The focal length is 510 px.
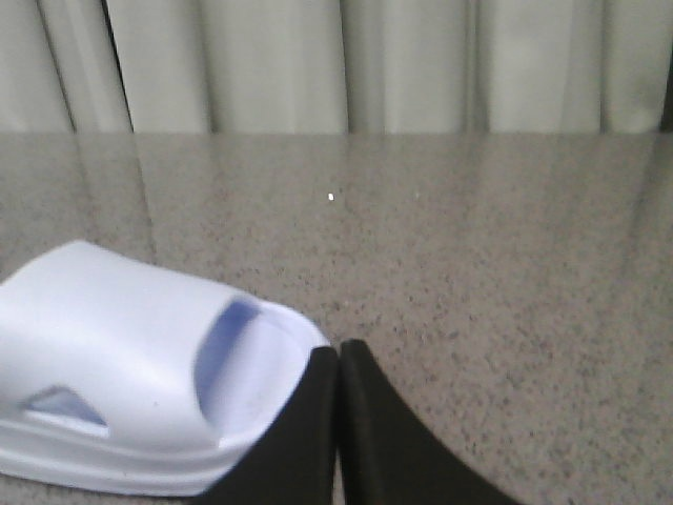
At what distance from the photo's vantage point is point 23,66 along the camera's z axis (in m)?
0.604

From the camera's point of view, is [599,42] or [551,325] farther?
[599,42]

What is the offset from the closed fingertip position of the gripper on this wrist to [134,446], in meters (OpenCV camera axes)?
(-0.070, 0.037, 0.056)

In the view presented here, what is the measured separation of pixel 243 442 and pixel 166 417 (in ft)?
0.088

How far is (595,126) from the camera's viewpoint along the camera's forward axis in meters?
0.596

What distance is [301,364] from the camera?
21.0 centimetres

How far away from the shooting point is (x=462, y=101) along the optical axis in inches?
23.71

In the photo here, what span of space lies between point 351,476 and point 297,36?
559 mm

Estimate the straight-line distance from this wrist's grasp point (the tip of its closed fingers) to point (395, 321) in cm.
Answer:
15.8

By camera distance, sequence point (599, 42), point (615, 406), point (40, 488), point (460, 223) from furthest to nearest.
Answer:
1. point (599, 42)
2. point (460, 223)
3. point (615, 406)
4. point (40, 488)

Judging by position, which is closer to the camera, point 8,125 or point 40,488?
point 40,488

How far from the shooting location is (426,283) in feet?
1.011

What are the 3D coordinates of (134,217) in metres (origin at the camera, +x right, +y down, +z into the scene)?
(-0.162, -0.019, 0.405)

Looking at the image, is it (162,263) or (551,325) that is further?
(162,263)

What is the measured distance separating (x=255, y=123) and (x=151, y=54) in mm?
135

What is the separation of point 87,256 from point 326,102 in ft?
1.409

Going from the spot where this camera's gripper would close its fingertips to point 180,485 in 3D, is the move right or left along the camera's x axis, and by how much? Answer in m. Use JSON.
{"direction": "left", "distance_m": 0.055}

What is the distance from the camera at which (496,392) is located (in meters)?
0.224

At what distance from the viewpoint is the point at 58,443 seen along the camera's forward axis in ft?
0.591

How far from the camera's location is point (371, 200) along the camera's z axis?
16.93 inches

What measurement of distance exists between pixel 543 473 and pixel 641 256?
20.6cm

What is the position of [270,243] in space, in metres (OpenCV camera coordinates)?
(-0.049, 0.001, 0.360)

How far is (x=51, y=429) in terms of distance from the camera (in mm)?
178

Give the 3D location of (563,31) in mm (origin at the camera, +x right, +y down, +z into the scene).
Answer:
(237, -224, 553)

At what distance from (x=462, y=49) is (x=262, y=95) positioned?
0.765 feet

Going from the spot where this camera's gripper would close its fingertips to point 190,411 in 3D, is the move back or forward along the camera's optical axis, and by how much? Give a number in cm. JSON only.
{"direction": "forward", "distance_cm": 5.5}

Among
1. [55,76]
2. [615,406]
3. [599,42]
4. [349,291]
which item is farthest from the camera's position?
[55,76]
